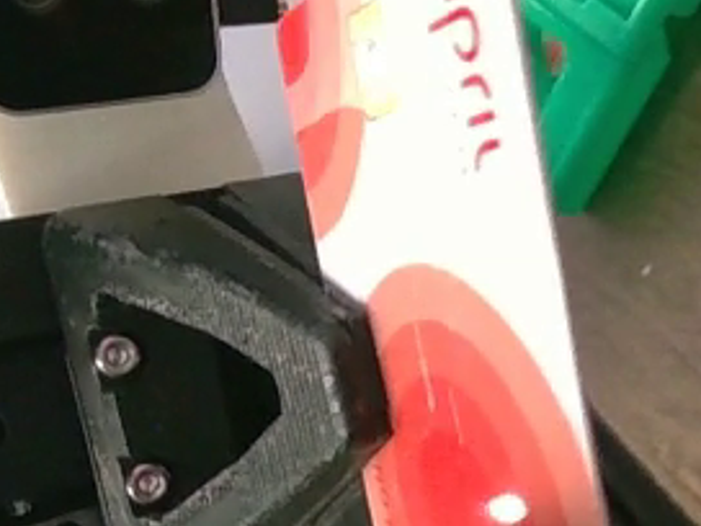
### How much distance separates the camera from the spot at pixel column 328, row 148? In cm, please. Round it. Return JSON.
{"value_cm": 12}

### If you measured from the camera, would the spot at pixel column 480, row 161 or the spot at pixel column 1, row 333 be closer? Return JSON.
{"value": "spot at pixel column 480, row 161"}

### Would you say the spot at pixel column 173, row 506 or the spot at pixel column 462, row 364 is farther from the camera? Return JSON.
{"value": "spot at pixel column 173, row 506"}

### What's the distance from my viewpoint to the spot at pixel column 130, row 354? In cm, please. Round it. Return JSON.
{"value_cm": 17}

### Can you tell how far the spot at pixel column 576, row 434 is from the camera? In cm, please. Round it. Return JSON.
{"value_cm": 8}

